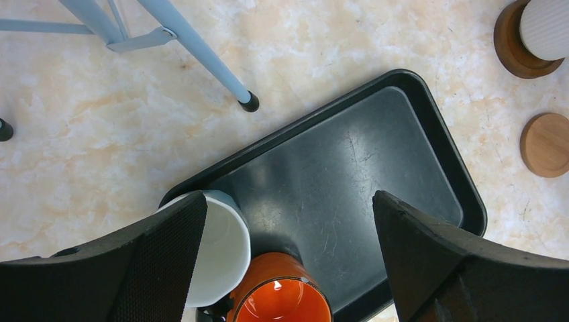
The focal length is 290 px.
how far forward must the claw go to be level with the black tray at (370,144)
Measure in centimetres.
Answer:
16 centimeters
quick check: the black tray left or right of the tool tip
Answer:
Right
Looking at the image, is the orange cup at (277,294) situated on the gripper's left or right?
Answer:
Left
Current distance from fingertips to the white cup at (224,253), in centimetres?
Answer:
14 centimeters
